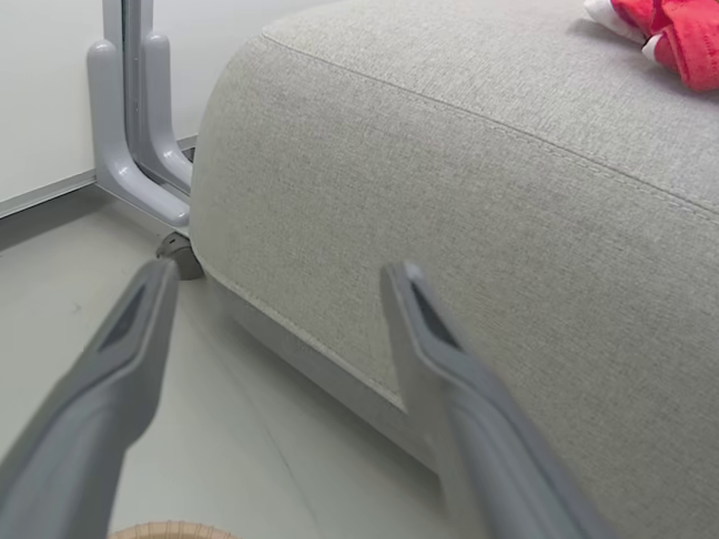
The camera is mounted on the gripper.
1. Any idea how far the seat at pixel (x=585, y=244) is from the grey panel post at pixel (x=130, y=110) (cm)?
Looks like 60.4 centimetres.
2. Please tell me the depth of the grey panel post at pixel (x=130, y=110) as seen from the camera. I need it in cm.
Around 68.2 centimetres.
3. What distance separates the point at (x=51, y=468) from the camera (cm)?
It's about 6.3 centimetres away.
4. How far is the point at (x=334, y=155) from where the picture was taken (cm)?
The point at (x=334, y=155) sits about 36.7 centimetres away.
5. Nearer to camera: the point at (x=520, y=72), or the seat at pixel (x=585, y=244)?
The seat at pixel (x=585, y=244), it seems.
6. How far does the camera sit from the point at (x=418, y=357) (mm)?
Approximately 76 millimetres.
